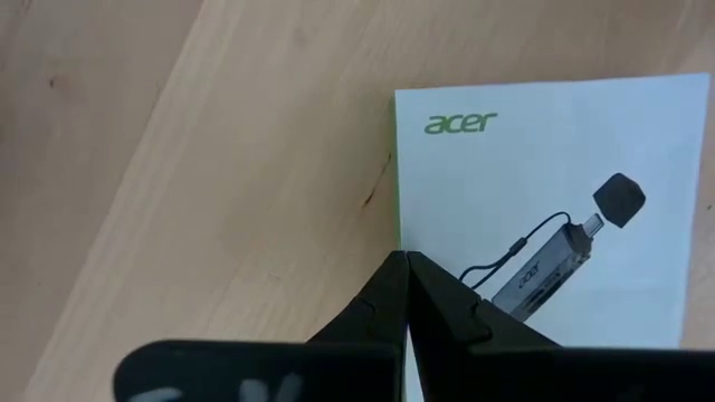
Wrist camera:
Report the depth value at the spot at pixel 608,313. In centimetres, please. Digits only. 11
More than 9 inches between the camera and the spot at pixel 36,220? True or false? false
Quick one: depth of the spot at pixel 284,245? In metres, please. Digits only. 0.12
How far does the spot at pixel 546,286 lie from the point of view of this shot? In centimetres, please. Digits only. 10
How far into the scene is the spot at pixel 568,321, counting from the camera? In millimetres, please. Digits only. 105
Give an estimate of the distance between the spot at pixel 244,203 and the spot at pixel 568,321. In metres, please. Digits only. 0.10
